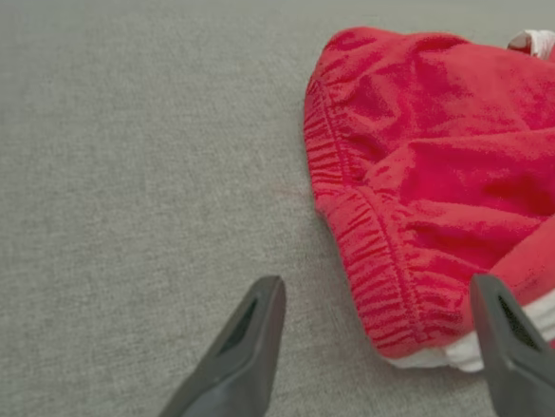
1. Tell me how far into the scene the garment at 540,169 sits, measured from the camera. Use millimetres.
About 163 mm
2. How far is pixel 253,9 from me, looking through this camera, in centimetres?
About 34.5 cm
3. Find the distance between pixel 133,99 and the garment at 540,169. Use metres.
About 0.183 m
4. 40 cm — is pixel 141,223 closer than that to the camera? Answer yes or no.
Yes
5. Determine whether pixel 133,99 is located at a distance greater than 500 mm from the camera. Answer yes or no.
No
